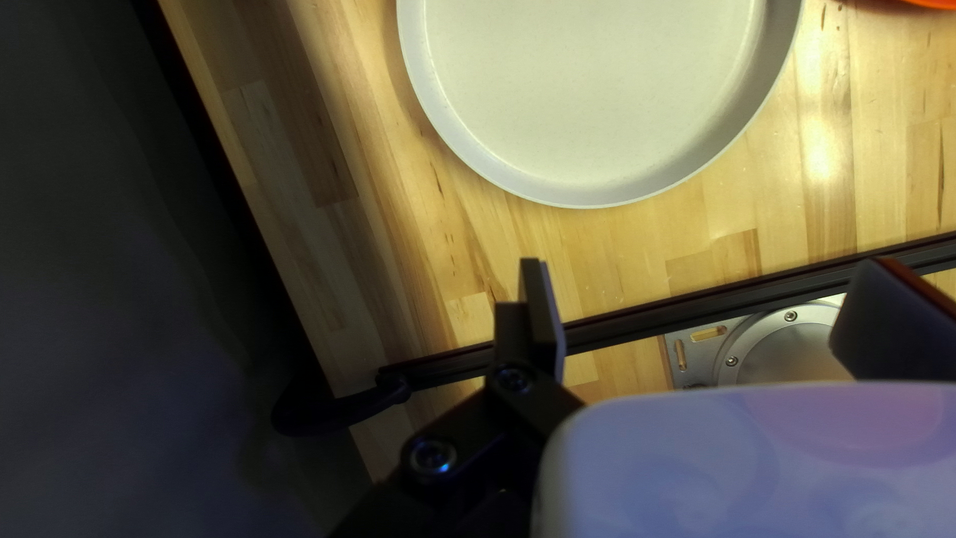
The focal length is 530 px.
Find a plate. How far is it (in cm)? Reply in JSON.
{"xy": [589, 96], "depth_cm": 36.1}
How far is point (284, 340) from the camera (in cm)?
54.2
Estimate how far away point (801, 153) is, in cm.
37.3
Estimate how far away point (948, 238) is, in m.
0.390
